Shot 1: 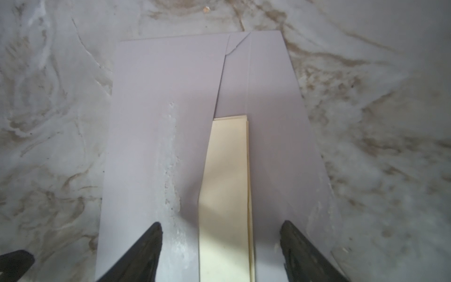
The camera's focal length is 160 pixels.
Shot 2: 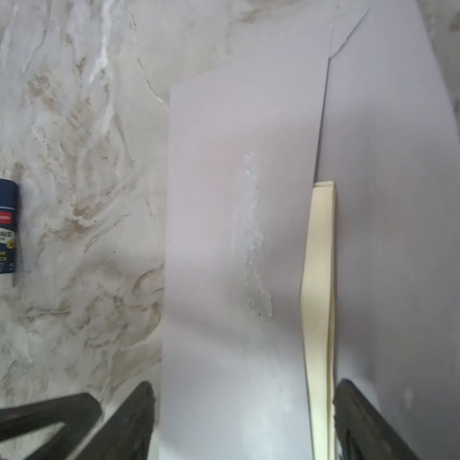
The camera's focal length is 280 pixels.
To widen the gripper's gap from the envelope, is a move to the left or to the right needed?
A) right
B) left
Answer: B
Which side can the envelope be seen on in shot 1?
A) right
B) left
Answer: B
